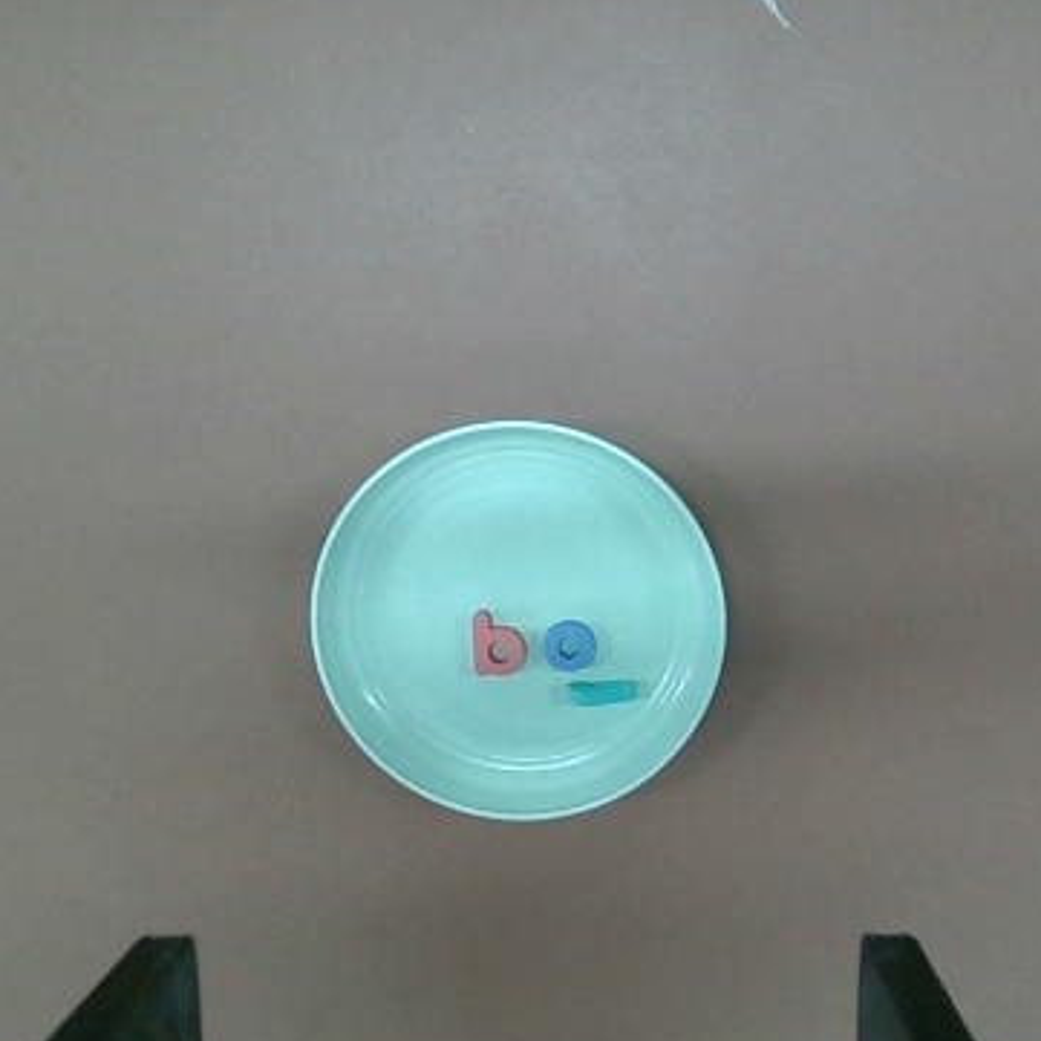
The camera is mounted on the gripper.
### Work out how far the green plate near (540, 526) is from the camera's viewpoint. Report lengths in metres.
That's 0.544 m.

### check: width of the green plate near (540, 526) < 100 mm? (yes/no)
No.

